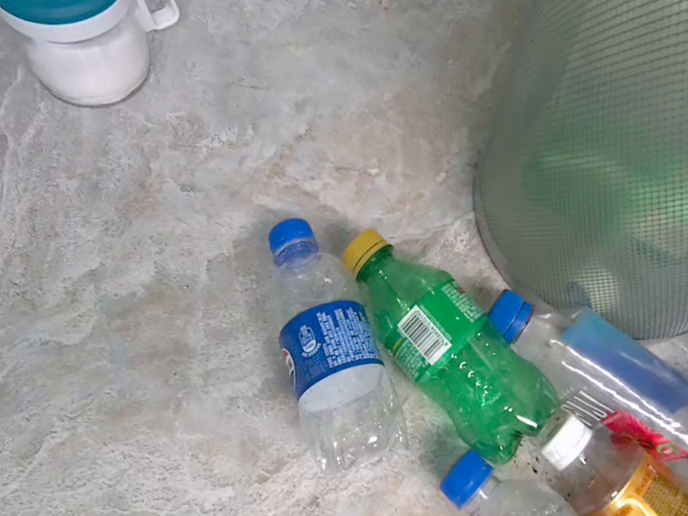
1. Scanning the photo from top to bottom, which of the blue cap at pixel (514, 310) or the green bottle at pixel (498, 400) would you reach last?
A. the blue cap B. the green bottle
B
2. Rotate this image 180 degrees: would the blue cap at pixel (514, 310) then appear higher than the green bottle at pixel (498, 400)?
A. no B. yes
A
